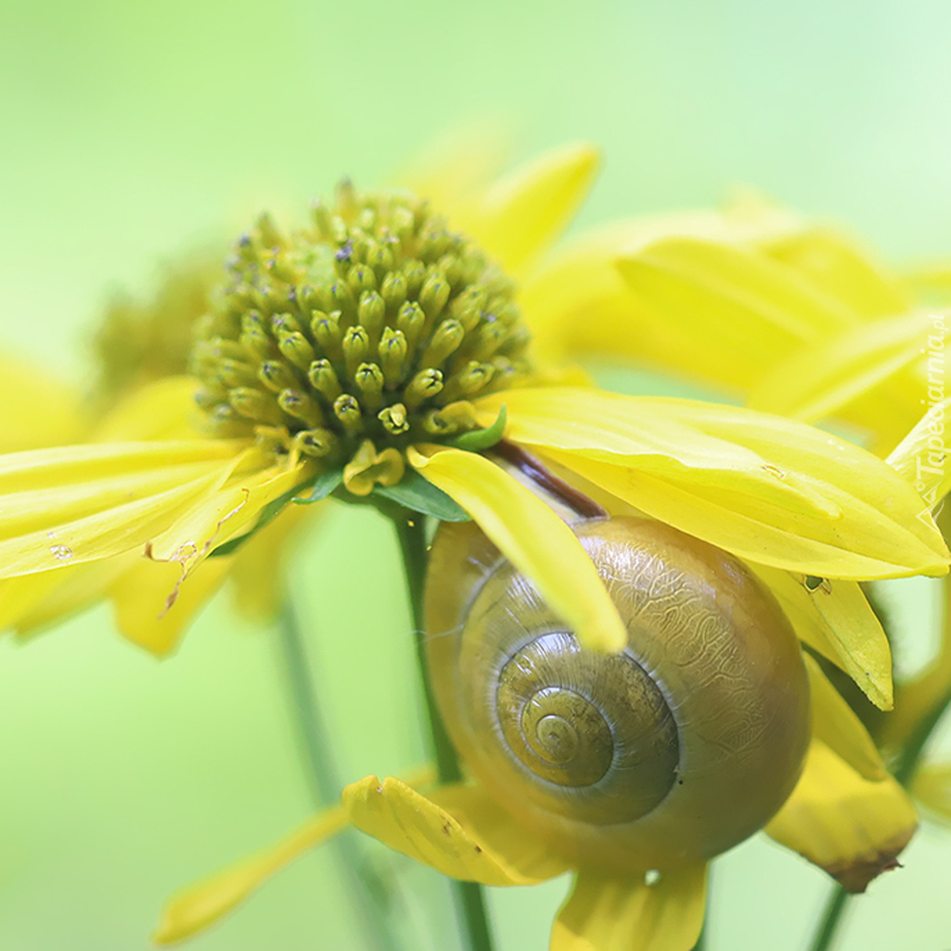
Query: Set the gripper width for the snail shell @ (630, 706): how wide is it?
Result: approx. 1.9 centimetres
Query: Depth estimate for the yellow flower @ (604, 901), please.
Result: approx. 10.7 centimetres
Query: Camera-to-snail shell @ (630, 706) range?
Result: approx. 9.9 centimetres
